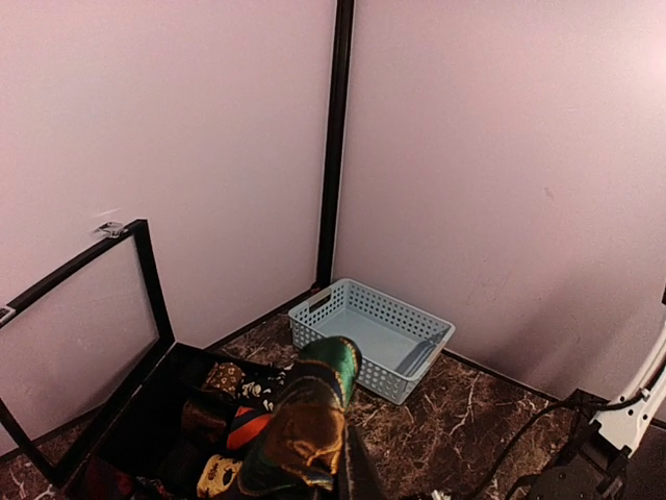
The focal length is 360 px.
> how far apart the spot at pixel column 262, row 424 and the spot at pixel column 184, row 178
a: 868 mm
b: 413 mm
b: 413 mm
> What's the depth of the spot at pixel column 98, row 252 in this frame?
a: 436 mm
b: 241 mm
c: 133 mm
a: 436 mm
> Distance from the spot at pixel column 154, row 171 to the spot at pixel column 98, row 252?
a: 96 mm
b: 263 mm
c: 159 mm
c: 159 mm
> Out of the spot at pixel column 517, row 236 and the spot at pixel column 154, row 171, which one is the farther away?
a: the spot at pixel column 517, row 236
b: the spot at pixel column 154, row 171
a: the spot at pixel column 517, row 236
